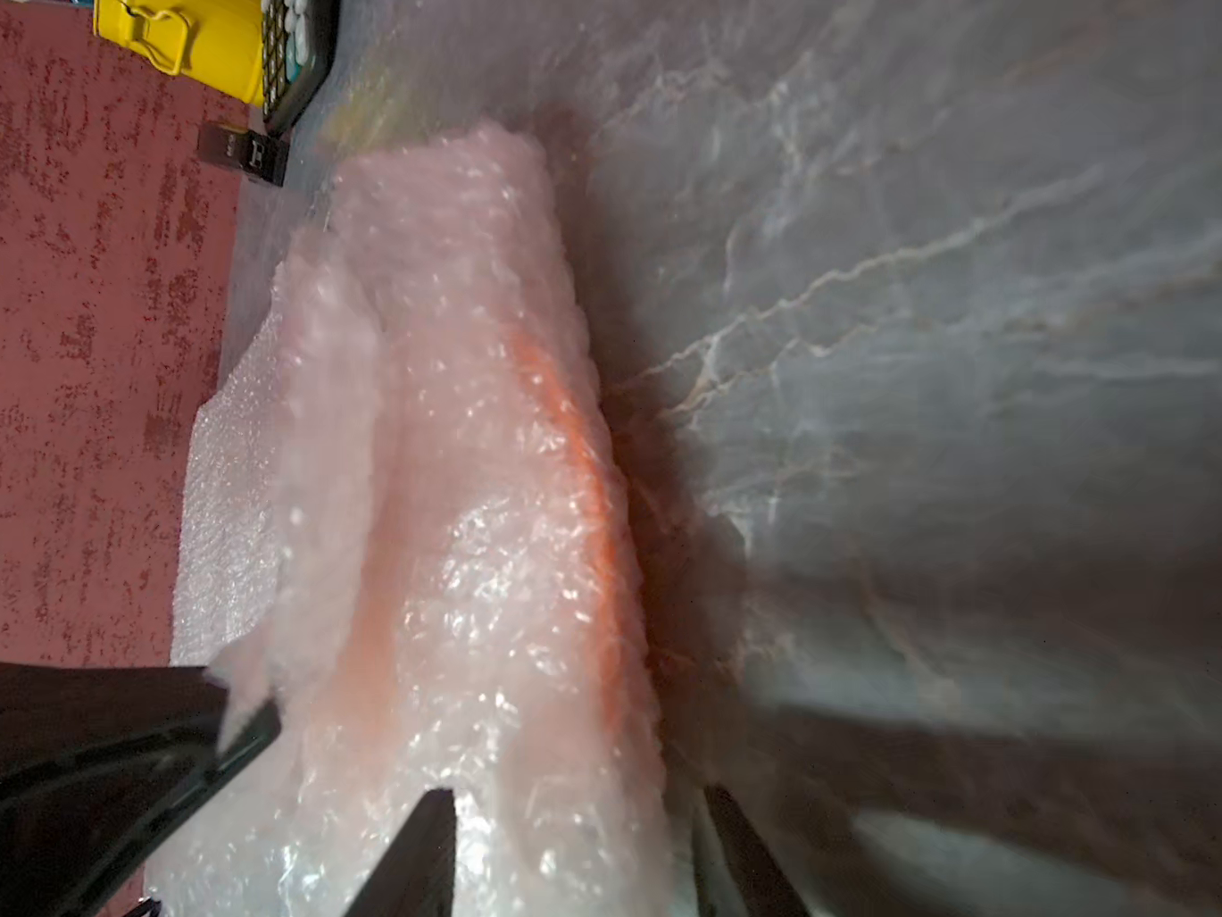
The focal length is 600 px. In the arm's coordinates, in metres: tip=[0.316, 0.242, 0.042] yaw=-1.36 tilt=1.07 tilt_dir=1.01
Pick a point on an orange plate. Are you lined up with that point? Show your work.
Orange plate: pixel (588, 479)
Where the gripper would land, going straight down: (604, 817)
Offset right in the picture ≈ -0.007 m
Offset up in the picture ≈ 0.056 m
Picture right, in the arm's axes = (cos(yaw), sin(yaw)) = (cos(-1.36), sin(-1.36)) = (0.209, -0.978)
Picture up, in the arm's axes = (-sin(yaw), cos(yaw)) = (0.978, 0.209)
Move = offset right × picture right + offset up × picture up = -0.007 × (0.209, -0.978) + 0.056 × (0.978, 0.209) = (0.053, 0.019) m
Goal = tip + move = (0.316, 0.242) + (0.053, 0.019) = (0.369, 0.261) m
Length of the move = √(0.053² + 0.019²) = 0.056 m
Lined up (within 0.02 m)? 0.056 ≥ 0.02, so no
